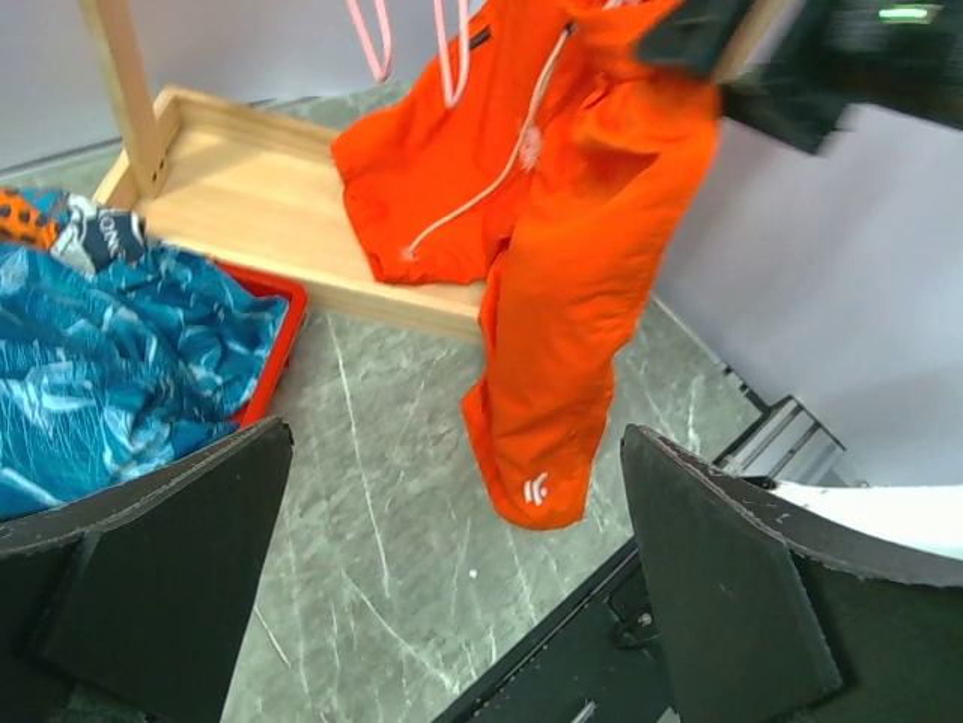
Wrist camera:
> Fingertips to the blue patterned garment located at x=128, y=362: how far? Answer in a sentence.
It's 43.9cm.
